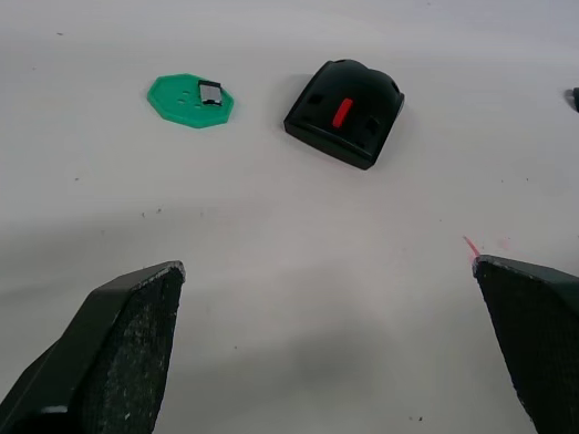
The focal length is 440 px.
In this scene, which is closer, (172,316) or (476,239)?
(172,316)

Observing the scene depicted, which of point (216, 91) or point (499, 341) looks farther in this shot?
point (216, 91)

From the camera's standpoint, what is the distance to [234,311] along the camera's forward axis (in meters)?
0.161

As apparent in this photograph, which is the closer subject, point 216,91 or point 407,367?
point 407,367

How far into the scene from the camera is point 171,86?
0.245 meters

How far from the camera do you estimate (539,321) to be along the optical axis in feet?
0.253

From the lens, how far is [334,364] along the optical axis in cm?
15.7

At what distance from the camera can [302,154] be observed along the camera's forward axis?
0.242 meters

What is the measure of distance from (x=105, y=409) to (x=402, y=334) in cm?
13.4

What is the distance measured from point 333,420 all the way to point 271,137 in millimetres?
153

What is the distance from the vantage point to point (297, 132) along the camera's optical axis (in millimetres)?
247

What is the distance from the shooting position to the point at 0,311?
0.452 feet

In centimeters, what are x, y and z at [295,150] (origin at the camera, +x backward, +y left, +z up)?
(-24.2, -0.3, 3.7)

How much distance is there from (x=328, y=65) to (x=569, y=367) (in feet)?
0.802

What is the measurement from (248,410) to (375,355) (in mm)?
54

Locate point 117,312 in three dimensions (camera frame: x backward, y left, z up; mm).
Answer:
(-68, 27, -15)

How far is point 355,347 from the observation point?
164 millimetres
